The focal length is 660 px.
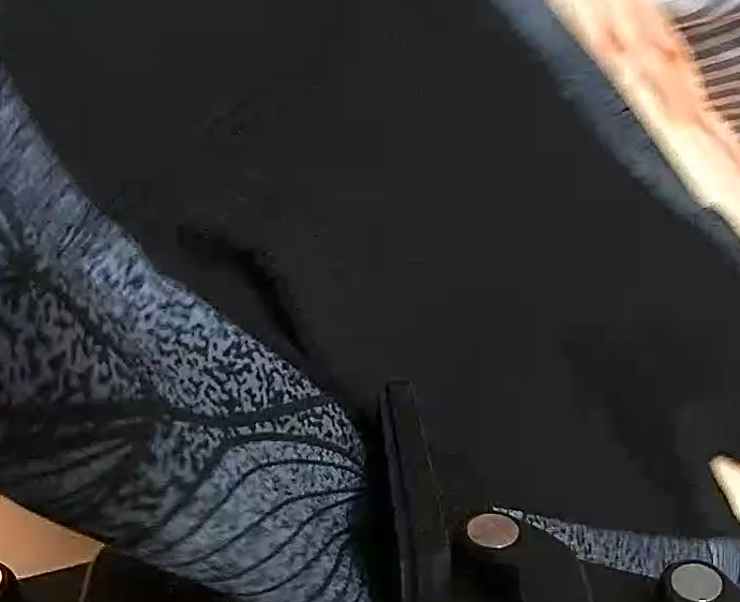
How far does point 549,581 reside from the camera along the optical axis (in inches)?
2.93

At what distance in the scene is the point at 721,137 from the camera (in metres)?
0.442

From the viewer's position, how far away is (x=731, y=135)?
443mm

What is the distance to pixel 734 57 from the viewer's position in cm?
37.5

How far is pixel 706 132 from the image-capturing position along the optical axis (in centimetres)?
43.1
